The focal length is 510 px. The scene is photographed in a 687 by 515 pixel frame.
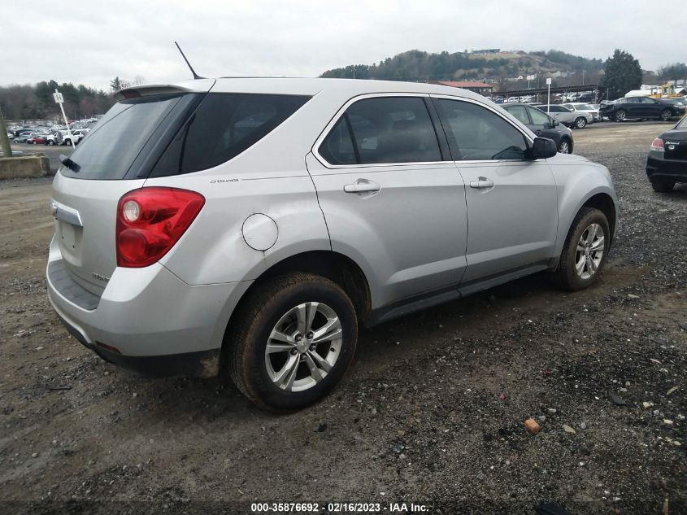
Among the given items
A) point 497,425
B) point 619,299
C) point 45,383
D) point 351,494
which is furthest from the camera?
point 619,299

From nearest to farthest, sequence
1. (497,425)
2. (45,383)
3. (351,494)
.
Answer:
(351,494) < (497,425) < (45,383)

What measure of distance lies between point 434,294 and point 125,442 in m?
2.03

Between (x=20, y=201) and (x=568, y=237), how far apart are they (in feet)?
35.3

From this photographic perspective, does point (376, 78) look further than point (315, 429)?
Yes

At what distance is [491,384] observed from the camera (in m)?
3.07

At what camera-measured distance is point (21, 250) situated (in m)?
6.61

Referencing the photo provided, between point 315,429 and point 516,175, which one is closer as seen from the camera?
point 315,429

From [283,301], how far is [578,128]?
3210 centimetres

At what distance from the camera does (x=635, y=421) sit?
2662mm

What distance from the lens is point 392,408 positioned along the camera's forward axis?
9.39 ft

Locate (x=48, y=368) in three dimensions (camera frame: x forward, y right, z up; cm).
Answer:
(346, -200, -75)

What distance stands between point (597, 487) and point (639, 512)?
17 centimetres

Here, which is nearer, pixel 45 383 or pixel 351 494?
pixel 351 494

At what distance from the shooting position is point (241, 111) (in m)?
2.63

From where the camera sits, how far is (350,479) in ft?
7.66

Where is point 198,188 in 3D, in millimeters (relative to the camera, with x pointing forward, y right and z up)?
(2383, -675, 322)

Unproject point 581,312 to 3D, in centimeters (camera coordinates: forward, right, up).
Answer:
(405, 189, -44)

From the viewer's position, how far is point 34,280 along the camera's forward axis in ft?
17.6

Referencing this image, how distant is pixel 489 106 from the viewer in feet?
12.5

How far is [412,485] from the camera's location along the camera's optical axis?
2285 mm

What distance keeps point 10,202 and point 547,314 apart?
10.9m

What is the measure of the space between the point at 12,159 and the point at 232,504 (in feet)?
53.6
